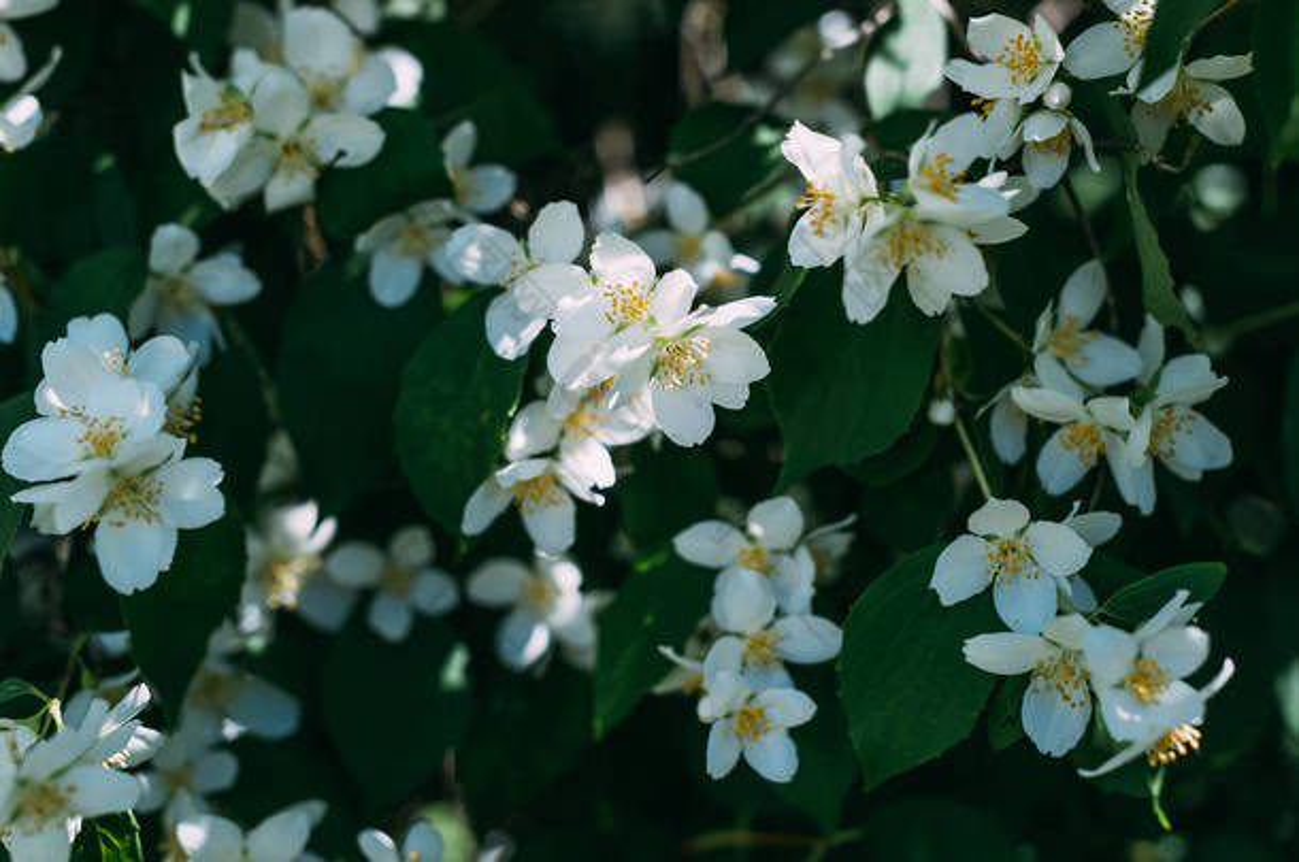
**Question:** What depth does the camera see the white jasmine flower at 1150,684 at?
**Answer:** roughly 0.449 meters

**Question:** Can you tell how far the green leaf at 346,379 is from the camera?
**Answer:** roughly 0.544 meters

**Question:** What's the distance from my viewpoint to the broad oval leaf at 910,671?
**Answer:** roughly 0.469 meters

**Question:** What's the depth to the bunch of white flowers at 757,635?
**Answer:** roughly 0.517 meters

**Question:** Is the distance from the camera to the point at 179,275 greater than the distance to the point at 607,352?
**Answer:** yes

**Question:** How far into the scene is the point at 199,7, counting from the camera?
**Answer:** roughly 0.539 meters

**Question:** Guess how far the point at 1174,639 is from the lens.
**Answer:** roughly 0.446 meters

